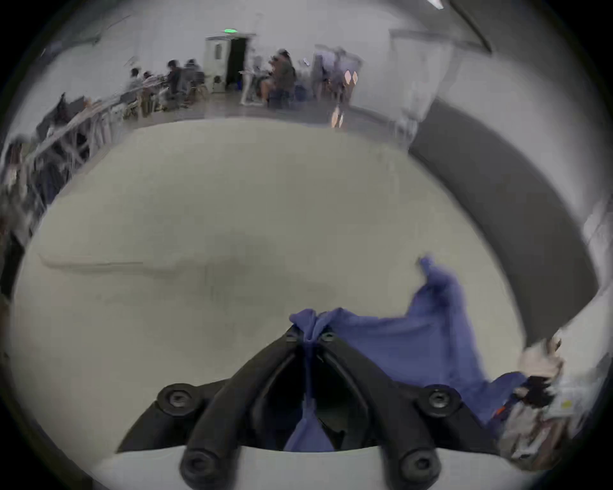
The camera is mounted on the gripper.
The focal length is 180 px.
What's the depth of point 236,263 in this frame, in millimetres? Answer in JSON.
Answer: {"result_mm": 301}
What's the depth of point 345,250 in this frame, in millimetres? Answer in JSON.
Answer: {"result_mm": 382}
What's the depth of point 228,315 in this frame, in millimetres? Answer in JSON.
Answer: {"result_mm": 245}
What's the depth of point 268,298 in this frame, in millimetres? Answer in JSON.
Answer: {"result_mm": 280}
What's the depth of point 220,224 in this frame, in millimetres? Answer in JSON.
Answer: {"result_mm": 342}
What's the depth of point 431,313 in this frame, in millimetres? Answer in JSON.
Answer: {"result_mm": 322}
